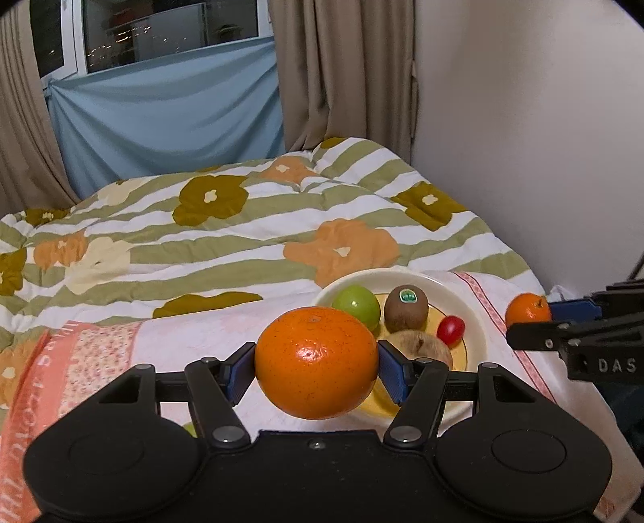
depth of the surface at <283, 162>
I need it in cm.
111.3
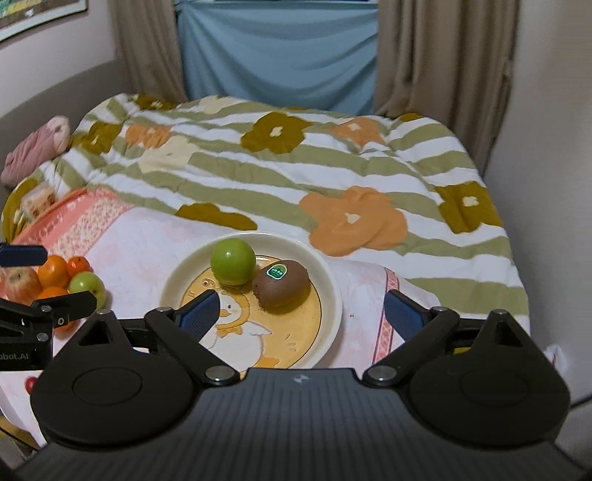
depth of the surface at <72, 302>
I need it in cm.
12.2
